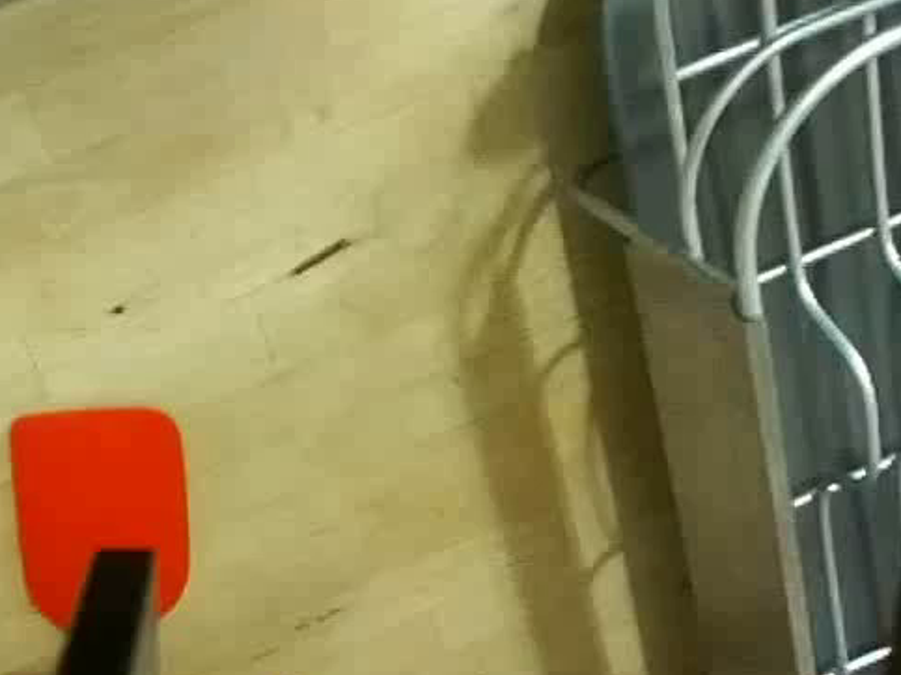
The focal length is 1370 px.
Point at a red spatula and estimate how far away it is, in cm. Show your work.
Location: (96, 459)
Endpoints: (20, 524), (187, 507)
Size in pixels = √((187 − 20)² + (524 − 507)²) = 168 px
True size ≈ 5.6 cm
Depth = focal length × true size / size in pixels = 1370 × 5.6 / 168 = 45.7 cm
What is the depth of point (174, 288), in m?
0.43
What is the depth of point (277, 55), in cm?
40.2
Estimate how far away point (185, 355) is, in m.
0.44
